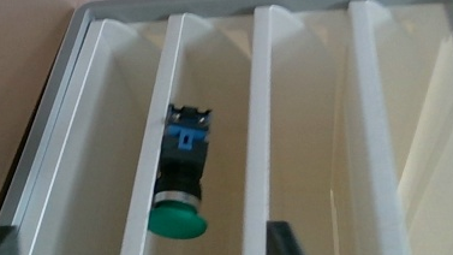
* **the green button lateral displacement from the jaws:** 0.010 metres right
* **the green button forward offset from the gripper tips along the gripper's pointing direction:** 0.097 metres
